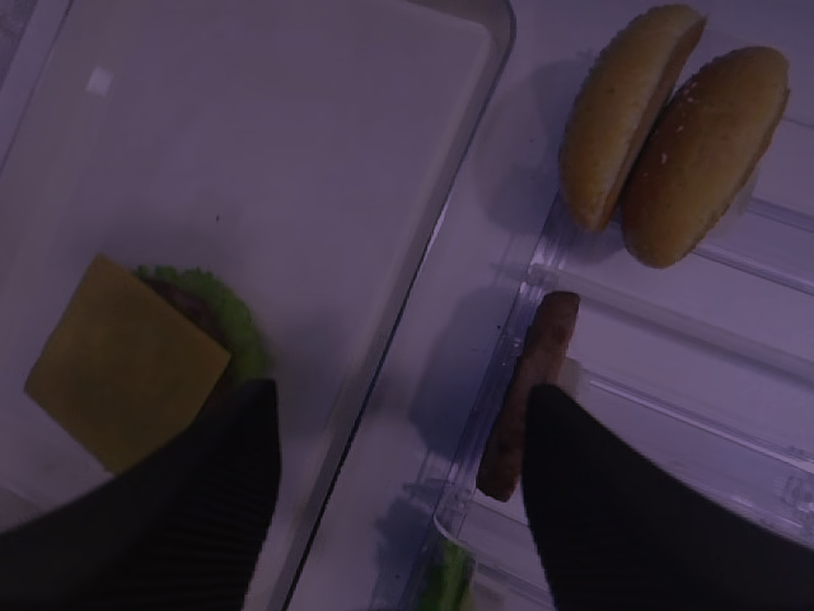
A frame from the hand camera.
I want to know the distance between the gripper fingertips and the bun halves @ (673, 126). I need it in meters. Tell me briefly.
Distance is 0.172 meters.

